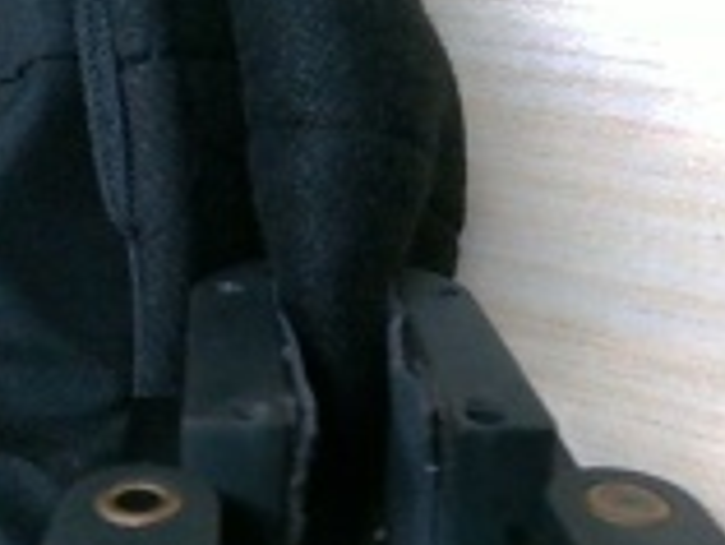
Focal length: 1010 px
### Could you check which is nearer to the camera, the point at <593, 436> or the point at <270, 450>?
the point at <270, 450>

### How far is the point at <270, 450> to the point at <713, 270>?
7.9 centimeters

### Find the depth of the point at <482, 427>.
7.5 centimeters

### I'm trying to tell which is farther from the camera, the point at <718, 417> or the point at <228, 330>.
the point at <718, 417>

